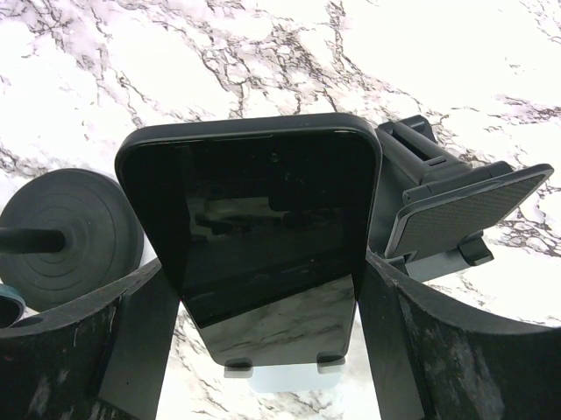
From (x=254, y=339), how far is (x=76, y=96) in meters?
0.249

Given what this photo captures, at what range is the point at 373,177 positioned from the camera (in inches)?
3.69

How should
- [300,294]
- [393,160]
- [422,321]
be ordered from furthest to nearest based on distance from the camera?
[393,160]
[300,294]
[422,321]

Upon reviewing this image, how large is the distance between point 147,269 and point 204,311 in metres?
0.035

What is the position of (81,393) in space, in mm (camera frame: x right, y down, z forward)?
(-43, 39, 73)

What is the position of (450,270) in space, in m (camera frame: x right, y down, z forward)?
(0.117, 0.041, 0.237)

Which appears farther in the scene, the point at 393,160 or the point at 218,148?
the point at 393,160

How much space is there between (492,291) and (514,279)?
0.060 feet

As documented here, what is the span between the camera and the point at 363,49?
264 millimetres

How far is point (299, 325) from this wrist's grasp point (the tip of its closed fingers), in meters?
0.034

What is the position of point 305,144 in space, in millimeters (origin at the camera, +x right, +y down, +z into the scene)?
(6, -17, 85)

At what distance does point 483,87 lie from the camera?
254mm

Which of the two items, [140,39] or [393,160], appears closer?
[393,160]

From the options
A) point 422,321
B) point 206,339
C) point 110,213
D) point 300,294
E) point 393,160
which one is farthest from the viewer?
point 110,213

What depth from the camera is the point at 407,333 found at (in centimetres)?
8.5

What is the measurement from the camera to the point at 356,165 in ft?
0.297

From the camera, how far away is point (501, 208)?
168 millimetres

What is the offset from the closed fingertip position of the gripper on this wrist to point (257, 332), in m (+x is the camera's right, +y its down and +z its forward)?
(-0.006, 0.035, 0.007)

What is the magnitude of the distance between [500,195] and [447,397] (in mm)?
114

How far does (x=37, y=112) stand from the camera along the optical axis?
11.01 inches

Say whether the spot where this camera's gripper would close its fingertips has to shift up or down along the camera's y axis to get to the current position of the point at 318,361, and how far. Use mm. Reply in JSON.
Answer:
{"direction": "down", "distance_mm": 60}

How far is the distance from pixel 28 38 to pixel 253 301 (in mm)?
311

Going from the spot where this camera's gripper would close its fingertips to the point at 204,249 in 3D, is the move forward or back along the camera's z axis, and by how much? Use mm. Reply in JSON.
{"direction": "back", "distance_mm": 36}

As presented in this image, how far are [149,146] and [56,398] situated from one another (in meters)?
0.057

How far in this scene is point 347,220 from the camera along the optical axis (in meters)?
0.106

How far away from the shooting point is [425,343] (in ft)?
0.244

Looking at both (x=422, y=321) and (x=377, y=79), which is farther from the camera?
(x=377, y=79)
